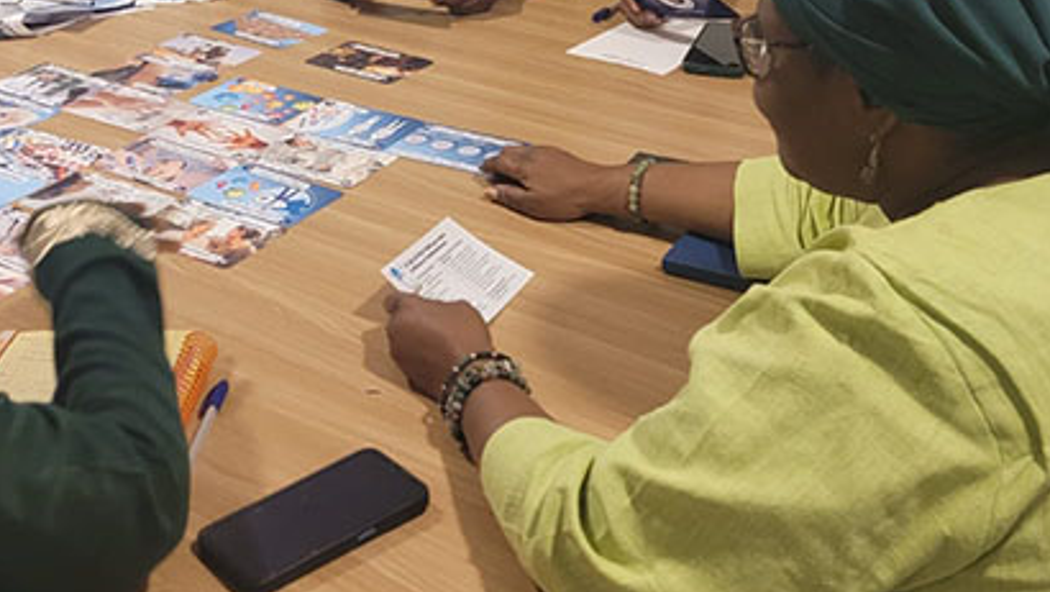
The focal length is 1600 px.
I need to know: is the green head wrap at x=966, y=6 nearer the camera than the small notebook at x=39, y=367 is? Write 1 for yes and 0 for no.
1
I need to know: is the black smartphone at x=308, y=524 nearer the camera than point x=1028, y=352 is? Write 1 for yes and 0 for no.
0
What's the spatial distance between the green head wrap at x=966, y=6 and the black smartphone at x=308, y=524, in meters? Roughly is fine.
Around 0.55 meters.
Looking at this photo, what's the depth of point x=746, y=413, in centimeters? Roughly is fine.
Around 94 centimeters.
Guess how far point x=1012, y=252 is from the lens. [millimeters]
Around 934 millimeters.
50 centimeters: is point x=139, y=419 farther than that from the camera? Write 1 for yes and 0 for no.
1
